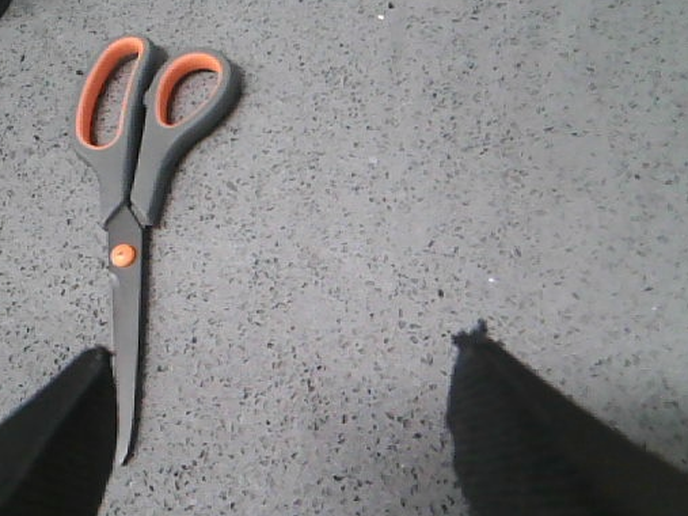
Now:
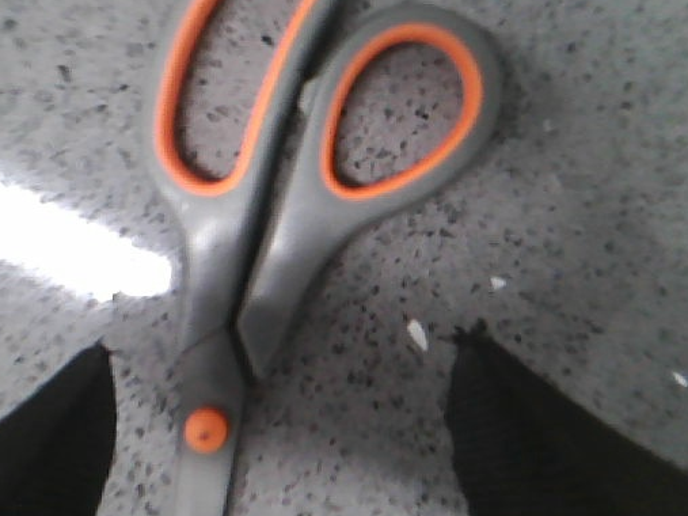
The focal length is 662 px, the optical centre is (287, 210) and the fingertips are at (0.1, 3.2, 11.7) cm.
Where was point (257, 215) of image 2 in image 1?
[130, 148]
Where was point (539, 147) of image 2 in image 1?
[267, 92]
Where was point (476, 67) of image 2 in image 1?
[223, 63]
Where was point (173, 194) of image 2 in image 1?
[89, 156]
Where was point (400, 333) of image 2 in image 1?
[223, 189]
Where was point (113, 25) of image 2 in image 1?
[57, 112]
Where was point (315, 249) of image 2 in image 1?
[162, 152]
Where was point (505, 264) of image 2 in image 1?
[266, 142]
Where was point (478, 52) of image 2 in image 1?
[222, 60]
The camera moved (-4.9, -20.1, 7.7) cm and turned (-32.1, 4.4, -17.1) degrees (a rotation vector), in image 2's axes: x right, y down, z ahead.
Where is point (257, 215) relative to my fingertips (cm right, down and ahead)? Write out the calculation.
In image 1: (130, 148)
Lens distortion: small
Corrected for the turn = (130, 148) rotated by (32.1, -4.4, 17.1) degrees = (123, -373)
Parallax in y = -373 − 215 = -588 px
Pixels from centre = -373 − 210 = -583 px
Depth = (focal length × move down − pixels from centre × move ahead) ÷ parallax = (662 × (-20.1) − (-583) × 7.7) ÷ (-588) = (-13306.2 − (-4489.1)) ÷ (-588) = -8817.1 ÷ (-588) = 15.0 cm
Right of the camera = (x − centre x) × depth ÷ focal length = (257 − 287) × 15.0 ÷ 662 = -0.7 cm
Down from the camera = (y − centre y) × depth ÷ focal length = (215 − 210) × 15.0 ÷ 662 = 0.1 cm
Offset = (right, down, depth) − fingertips = (-0.7, 0.1, 15.0) − (0.1, 3.2, 11.7) = (-0.8, -3.1, 3.3) cm
Between the fingers? no
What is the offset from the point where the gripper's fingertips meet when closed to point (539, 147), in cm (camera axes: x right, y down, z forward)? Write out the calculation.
In image 1: (267, 92)
Lens distortion: small
Corrected for the turn = (267, 92) rotated by (32.1, -4.4, 17.1) degrees = (317, -395)
Parallax in y = -395 − 147 = -542 px
Pixels from centre = -395 − 210 = -605 px
Depth = (focal length × move down − pixels from centre × move ahead) ÷ parallax = (662 × (-20.1) − (-605) × 7.7) ÷ (-542) = (-13306.2 − (-4658.5)) ÷ (-542) = -8647.7 ÷ (-542) = 16.0 cm
Right of the camera = (x − centre x) × depth ÷ focal length = (539 − 287) × 16.0 ÷ 662 = 6.1 cm
Down from the camera = (y − centre y) × depth ÷ focal length = (147 − 210) × 16.0 ÷ 662 = -1.5 cm
Offset = (right, down, depth) − fingertips = (6.1, -1.5, 16.0) − (0.1, 3.2, 11.7) = (6.0, -4.7, 4.3) cm
Between the fingers? no
